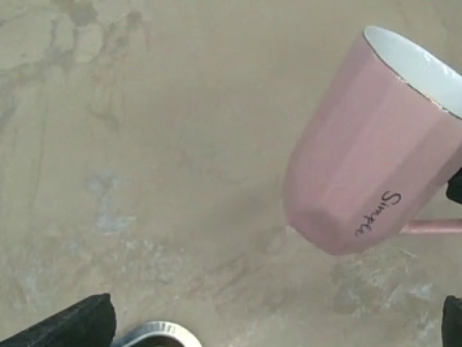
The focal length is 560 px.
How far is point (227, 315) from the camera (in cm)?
47.1
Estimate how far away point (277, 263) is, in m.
0.493
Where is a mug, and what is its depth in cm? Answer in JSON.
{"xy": [380, 148], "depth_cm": 26.8}
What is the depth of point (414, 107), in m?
0.252
